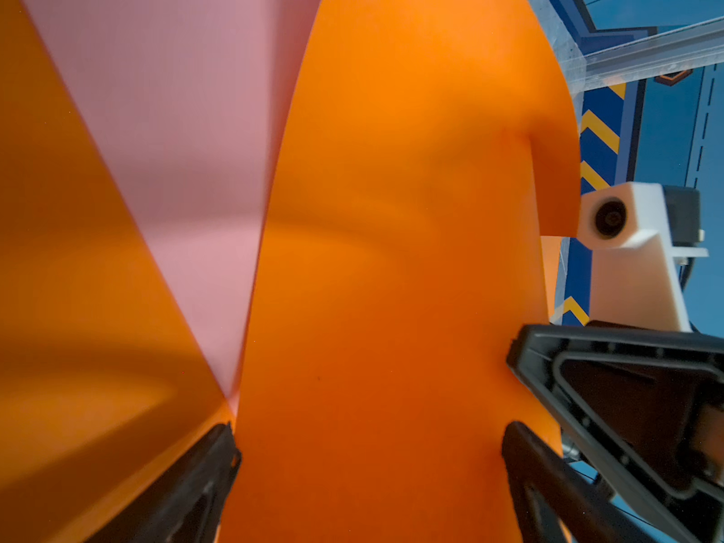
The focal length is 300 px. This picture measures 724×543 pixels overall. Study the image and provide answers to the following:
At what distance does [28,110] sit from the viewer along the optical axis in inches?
2.63

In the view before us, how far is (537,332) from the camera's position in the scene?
0.349 ft

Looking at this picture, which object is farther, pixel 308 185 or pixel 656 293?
pixel 656 293

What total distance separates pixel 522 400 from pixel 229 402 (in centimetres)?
11.1

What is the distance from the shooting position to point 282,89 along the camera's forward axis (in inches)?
4.00

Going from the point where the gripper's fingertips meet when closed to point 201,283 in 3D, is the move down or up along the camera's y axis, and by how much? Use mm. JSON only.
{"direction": "up", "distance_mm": 46}

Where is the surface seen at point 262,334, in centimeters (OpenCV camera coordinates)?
(-3.6, 2.2, 11.3)

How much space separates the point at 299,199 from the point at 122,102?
52 millimetres

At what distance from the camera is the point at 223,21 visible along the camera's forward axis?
0.292 feet

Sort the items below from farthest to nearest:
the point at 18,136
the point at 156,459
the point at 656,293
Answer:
the point at 656,293 > the point at 156,459 > the point at 18,136

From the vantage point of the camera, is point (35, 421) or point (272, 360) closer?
point (35, 421)

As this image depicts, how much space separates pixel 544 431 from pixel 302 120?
14.3 centimetres

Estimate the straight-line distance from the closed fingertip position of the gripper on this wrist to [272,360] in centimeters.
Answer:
4.5

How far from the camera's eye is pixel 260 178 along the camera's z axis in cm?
10.4

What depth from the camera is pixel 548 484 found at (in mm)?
76

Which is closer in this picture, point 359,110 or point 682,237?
point 359,110

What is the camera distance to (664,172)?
0.485 metres

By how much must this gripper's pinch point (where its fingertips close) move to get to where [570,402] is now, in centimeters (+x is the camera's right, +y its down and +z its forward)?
(7.1, -0.5, 1.0)

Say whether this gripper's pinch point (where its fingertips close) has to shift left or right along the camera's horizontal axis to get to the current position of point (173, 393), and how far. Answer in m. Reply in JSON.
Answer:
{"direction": "left", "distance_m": 0.061}

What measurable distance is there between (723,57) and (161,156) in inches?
28.09

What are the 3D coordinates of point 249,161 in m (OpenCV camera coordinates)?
(-0.037, -0.034, 0.101)

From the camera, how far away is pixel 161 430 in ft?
0.311

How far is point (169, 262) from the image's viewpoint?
9.0 centimetres

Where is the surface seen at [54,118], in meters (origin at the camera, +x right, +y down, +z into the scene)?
(-0.069, -0.032, 0.070)

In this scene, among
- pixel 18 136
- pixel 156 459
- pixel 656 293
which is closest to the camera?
pixel 18 136

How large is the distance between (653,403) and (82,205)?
0.194 meters
